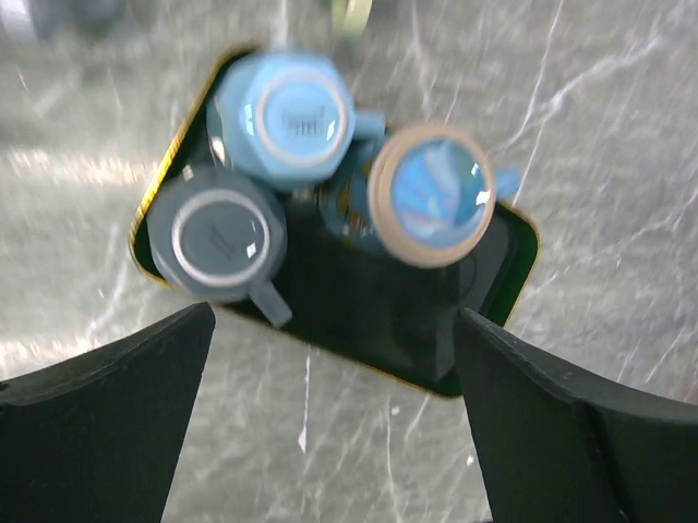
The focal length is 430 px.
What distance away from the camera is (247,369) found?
0.345 m

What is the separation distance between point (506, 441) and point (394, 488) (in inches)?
13.88

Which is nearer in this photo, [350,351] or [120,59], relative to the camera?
[120,59]

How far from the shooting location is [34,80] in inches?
10.86

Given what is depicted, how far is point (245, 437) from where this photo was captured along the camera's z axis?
1.156 feet

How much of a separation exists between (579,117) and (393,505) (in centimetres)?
42.0

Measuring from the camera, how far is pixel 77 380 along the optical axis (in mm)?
81

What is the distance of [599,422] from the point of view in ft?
0.202

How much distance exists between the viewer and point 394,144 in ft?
0.775

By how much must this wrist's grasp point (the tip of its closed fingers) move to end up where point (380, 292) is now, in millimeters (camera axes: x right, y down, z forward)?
(34, 7, 221)

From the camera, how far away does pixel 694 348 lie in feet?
1.691

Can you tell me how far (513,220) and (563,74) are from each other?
152 mm

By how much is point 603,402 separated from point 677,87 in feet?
1.762

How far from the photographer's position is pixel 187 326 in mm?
128

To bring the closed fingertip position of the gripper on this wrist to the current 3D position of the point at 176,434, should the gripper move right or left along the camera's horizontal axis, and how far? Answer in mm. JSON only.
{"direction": "left", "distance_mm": 43}

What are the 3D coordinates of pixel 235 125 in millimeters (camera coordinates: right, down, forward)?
(-57, -71, 217)

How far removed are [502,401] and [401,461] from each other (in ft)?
1.116

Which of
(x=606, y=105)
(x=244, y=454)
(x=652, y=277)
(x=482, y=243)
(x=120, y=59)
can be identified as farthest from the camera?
(x=652, y=277)

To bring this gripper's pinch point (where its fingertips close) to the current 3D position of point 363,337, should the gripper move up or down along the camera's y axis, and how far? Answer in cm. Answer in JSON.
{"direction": "down", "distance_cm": 4.6}

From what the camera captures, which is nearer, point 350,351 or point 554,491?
point 554,491

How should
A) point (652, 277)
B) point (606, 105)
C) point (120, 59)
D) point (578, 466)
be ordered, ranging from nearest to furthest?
point (578, 466), point (120, 59), point (606, 105), point (652, 277)

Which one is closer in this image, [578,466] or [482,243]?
[578,466]

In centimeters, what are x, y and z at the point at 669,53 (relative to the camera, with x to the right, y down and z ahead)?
(33.6, -22.0, 44.2)

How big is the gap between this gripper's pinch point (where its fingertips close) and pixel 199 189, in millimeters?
107

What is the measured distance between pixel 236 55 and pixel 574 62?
0.318 metres

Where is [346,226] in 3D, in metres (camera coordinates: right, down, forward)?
(-0.001, -0.026, 0.293)

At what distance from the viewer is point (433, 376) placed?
397 mm
